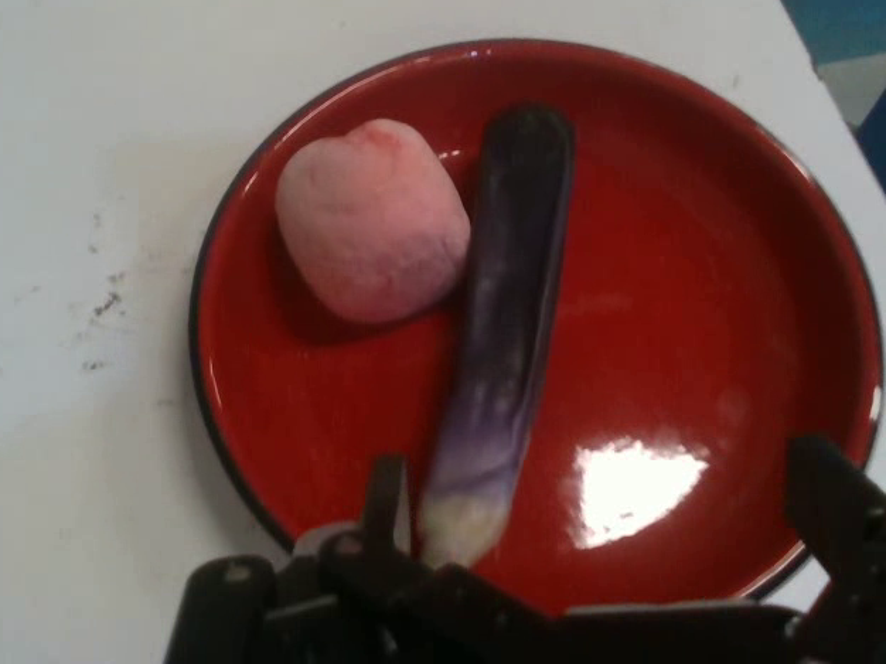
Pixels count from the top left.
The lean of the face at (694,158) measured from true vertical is 41 degrees.
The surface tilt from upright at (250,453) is 34 degrees.
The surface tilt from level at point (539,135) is 7 degrees.
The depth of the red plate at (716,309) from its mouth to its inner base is 3 centimeters.
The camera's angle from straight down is 27 degrees.
